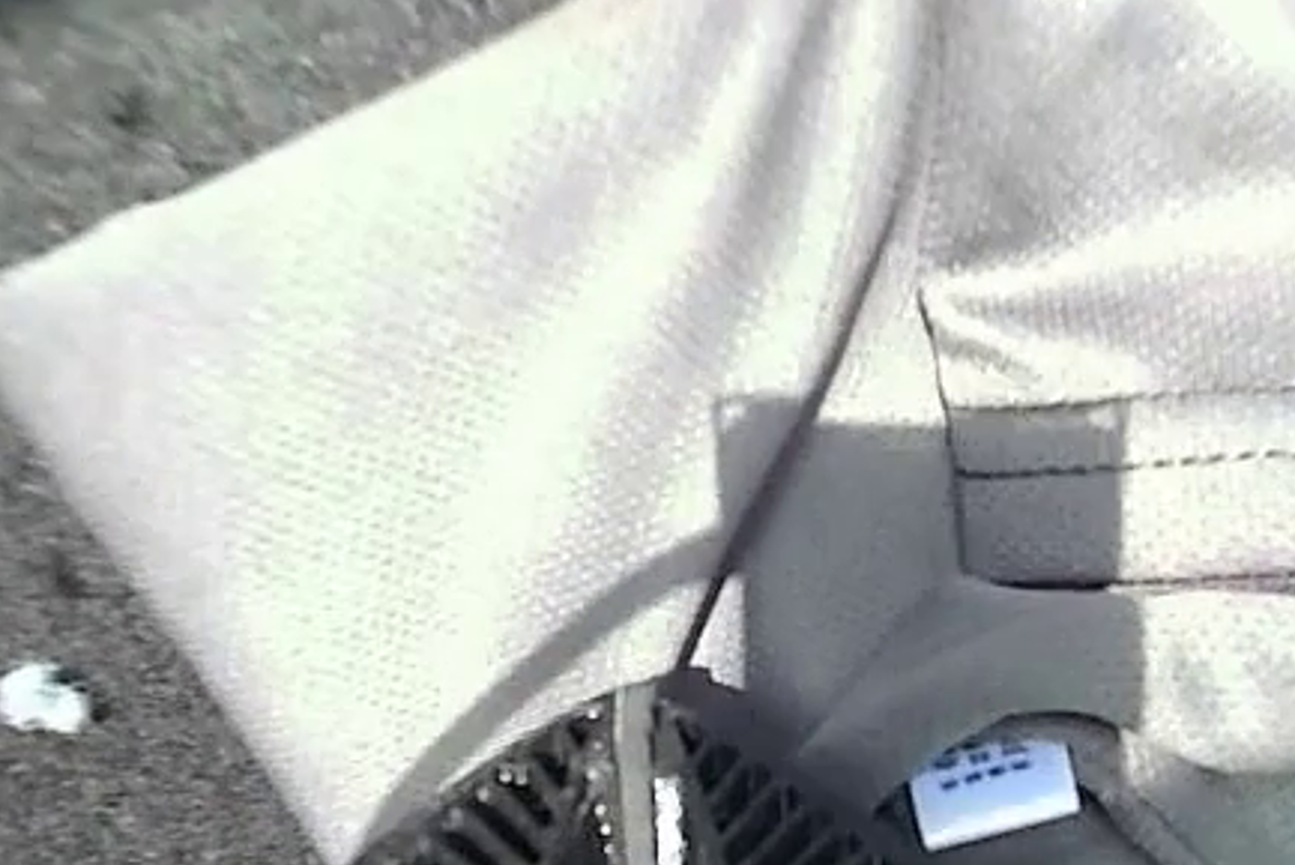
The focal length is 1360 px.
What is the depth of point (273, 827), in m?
0.161
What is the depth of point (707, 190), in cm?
12.5
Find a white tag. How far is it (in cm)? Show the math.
Location: (988, 788)
Edge pixels: (913, 807), (1069, 767)
Span in the image = sqrt((1069 - 913)^2 + (807 - 767)^2) = 161 px
Physical span ≈ 1.6 cm
Distance = focal length * physical span / span in the image = 1360 * 1.6 / 161 = 13.5 cm
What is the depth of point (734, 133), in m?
0.125
